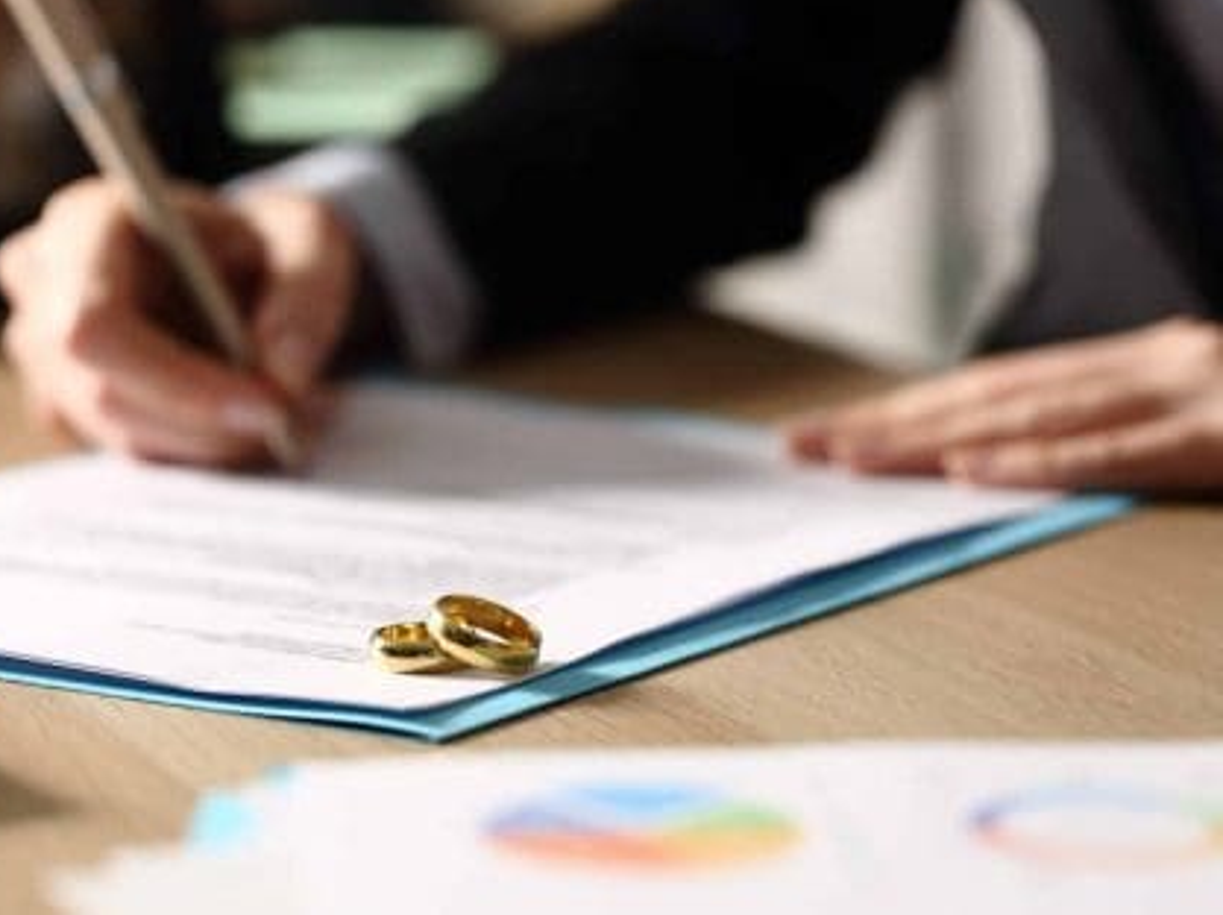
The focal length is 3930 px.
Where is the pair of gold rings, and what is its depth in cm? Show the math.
Position in the image: (458, 640)
Endpoints: (371, 646), (541, 634)
Size in pixels = √((541 - 371)² + (646 - 634)²) = 170 px
True size ≈ 3.4 cm
Distance from the camera = focal length × true size / size in pixels = 3930 × 3.4 / 170 = 78.6 cm
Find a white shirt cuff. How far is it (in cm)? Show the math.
Position in the image: (394, 241)
Endpoints: (321, 148), (470, 350)
Size in pixels = √((470 - 321)² + (350 - 148)²) = 251 px
True size ≈ 7.2 cm
Distance from the camera = focal length × true size / size in pixels = 3930 × 7.2 / 251 = 112.7 cm
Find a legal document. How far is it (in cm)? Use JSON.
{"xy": [344, 549], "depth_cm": 88.1}
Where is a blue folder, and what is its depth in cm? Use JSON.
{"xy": [511, 696], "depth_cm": 77.4}
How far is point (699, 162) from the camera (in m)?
1.190
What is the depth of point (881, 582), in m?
0.858
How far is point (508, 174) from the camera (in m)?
1.157
